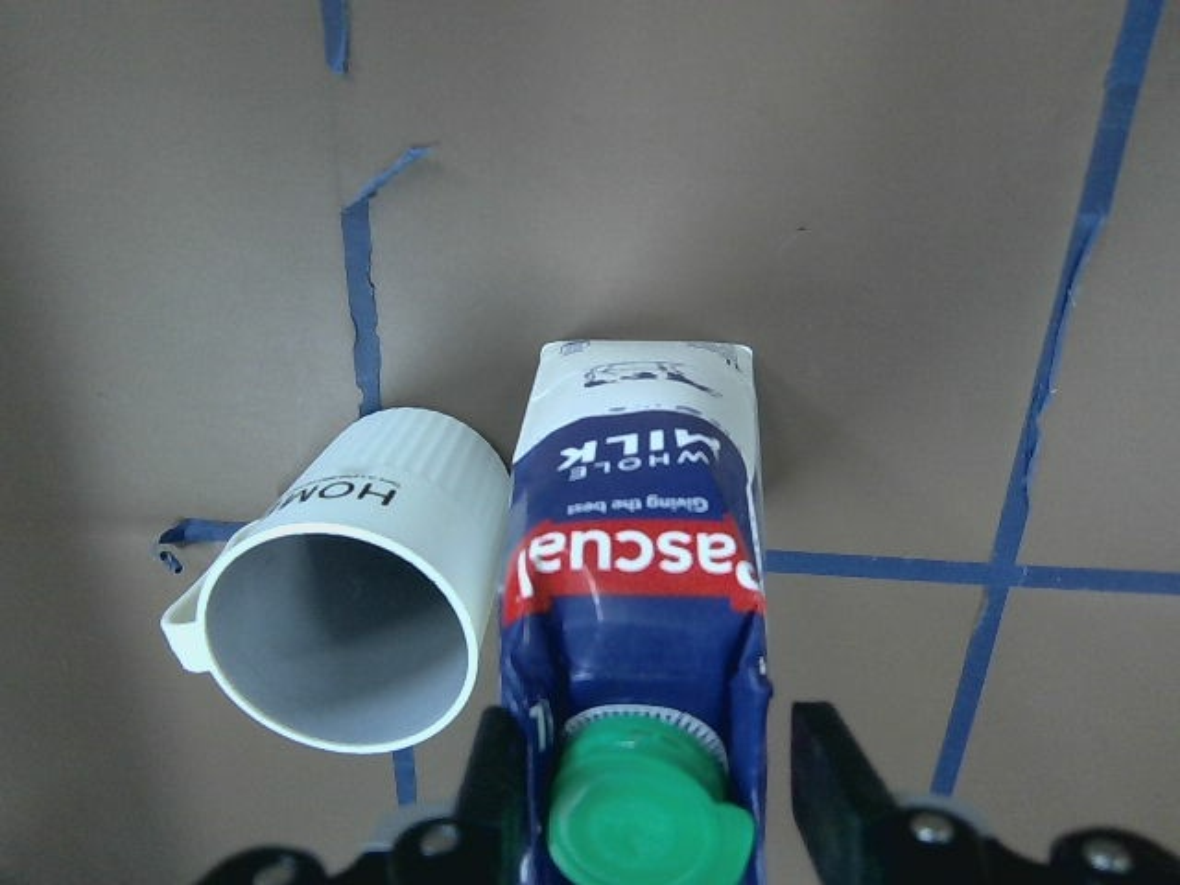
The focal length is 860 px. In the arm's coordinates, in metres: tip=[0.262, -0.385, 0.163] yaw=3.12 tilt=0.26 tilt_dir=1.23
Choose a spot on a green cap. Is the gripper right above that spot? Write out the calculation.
Green cap: at (640, 815)
Going straight down, the gripper lands at: (656, 751)
Offset right in the image: about -0.002 m
Offset up in the image: about 0.008 m, ignoring height (the point only appears below the landing spot because of the viewpoint)
Image right, in the arm's axes = (cos(yaw), sin(yaw)) = (cos(3.12), sin(3.12)) = (-1.000, 0.022)
Image up, in the arm's axes = (-sin(yaw), cos(yaw)) = (-0.022, -1.000)
Move = offset right * image right + offset up * image up = -0.002 * (-1.000, 0.022) + 0.008 * (-0.022, -1.000) = (0.002, -0.008) m
Target = tip + move = (0.262, -0.385) + (0.002, -0.008) = (0.264, -0.393) m
Length of the move = sqrt(0.002^2 + (-0.008)^2) = 0.008 m
Lined up (within 0.02 m)? 0.008 < 0.02, so yes
